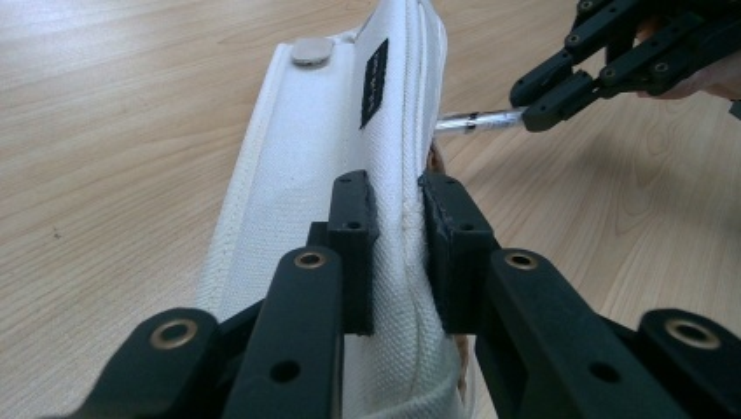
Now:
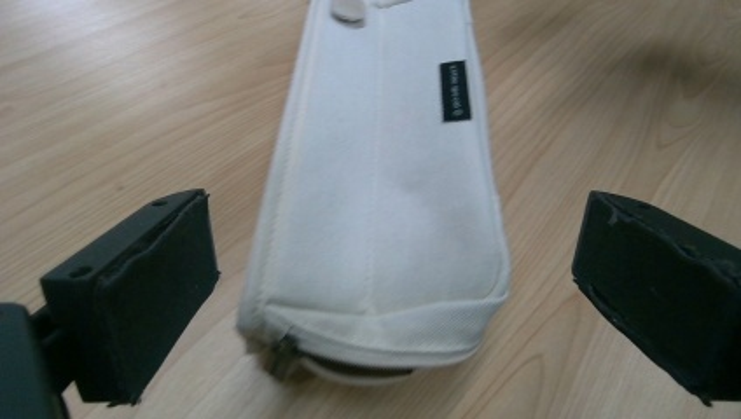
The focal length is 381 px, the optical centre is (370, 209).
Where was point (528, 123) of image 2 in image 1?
[505, 197]
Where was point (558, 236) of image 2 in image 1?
hidden
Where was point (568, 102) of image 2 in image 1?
[541, 179]
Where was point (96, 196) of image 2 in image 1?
[25, 244]
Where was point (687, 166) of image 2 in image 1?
[640, 255]
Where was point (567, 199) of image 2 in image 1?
hidden
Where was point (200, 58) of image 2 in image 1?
[170, 84]
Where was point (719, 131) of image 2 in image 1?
[665, 222]
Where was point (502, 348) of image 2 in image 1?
out of view
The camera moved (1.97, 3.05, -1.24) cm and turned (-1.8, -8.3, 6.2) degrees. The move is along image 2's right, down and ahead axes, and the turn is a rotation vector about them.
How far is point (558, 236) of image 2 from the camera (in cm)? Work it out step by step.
Match in image 1: hidden, so can't triangulate
Depth ≈ 20.7 cm
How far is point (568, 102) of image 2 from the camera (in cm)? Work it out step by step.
Match in image 1: (541, 179)
Lens distortion: small
Corrected for the turn = (541, 179) rotated by (1.8, 8.3, -6.2) degrees = (608, 141)
Parallax in x = 608 - 568 = 40 px
Pixels from centre = 608 - 370 = 238 px
Depth = (focal length · move right - pixels from centre · move ahead) / parallax = (381 · 1.97 - 238 · (-1.24)) / 40 = (750.57 - (-295.12)) / 40 = 1045.69 / 40 = 26.1 cm
